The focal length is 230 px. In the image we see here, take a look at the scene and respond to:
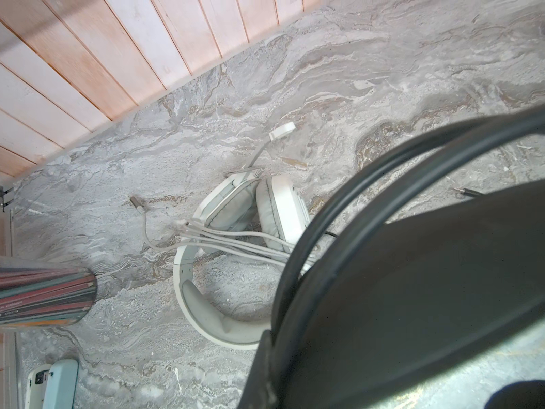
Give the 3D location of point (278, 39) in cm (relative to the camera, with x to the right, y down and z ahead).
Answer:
(1.3, -31.9, 48.5)

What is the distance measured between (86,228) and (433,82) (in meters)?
0.647

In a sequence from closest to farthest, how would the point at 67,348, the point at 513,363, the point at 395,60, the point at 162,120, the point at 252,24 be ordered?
the point at 513,363 < the point at 67,348 < the point at 395,60 < the point at 162,120 < the point at 252,24

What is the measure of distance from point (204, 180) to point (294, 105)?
8.05 inches

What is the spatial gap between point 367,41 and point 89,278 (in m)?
0.623

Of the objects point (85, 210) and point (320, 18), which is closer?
point (85, 210)

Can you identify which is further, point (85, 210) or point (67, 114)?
point (67, 114)

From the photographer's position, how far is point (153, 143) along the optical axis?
45.4 cm

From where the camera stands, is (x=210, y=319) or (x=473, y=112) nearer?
(x=210, y=319)

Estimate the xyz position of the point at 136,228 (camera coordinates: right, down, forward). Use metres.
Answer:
(-0.231, 0.039, 0.398)

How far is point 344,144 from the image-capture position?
37.7cm

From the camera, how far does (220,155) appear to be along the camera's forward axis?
0.415 meters

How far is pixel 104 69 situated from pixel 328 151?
0.445 meters

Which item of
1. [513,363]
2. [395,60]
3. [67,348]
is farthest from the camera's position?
[395,60]

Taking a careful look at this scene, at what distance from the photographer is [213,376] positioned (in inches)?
11.81

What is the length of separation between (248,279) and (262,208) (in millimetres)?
127

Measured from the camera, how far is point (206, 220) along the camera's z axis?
276 millimetres

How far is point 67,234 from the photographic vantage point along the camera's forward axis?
1.385 feet

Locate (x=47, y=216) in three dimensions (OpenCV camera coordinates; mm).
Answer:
(-425, 21, 446)

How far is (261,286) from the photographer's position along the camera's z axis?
32.6 cm

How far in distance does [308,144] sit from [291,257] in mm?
331

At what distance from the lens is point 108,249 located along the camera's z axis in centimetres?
39.5

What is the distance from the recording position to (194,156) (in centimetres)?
42.6
